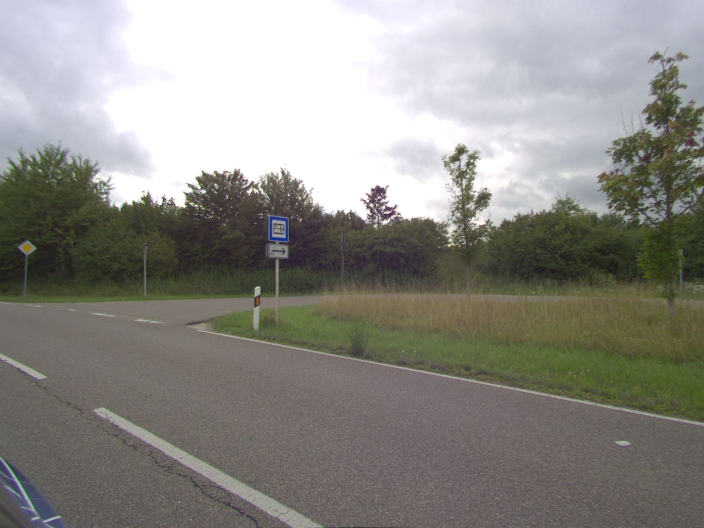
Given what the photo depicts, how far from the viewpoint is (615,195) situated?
10.1 meters

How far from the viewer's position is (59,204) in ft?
98.0

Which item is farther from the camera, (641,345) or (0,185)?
(0,185)

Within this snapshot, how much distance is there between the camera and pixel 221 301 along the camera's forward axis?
69.8 feet

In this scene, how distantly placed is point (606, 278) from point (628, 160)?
16042mm

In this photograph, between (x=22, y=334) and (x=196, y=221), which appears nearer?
(x=22, y=334)

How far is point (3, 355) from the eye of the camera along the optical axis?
7.86 m

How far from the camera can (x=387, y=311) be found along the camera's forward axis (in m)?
11.8

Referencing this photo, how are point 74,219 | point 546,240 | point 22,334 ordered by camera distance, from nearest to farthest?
point 22,334 < point 546,240 < point 74,219

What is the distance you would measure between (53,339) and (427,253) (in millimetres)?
21862

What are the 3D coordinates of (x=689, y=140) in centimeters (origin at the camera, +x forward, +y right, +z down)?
(841, 662, -236)

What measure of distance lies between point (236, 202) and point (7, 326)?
775 inches

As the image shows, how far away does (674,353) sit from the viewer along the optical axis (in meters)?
6.85

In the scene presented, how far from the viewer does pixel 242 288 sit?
2659cm

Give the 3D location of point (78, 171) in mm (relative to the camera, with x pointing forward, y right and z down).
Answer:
(31770, -19389, -6378)

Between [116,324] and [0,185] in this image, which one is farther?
[0,185]

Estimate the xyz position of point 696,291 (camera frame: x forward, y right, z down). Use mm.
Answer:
(21760, 17499, 1329)

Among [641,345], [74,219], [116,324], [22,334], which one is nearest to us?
[641,345]

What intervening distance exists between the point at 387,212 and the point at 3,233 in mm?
27260

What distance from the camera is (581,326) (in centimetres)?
833

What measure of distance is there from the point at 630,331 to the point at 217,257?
26.5 m

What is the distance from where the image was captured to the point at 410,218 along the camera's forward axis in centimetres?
3642

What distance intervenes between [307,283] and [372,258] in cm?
463
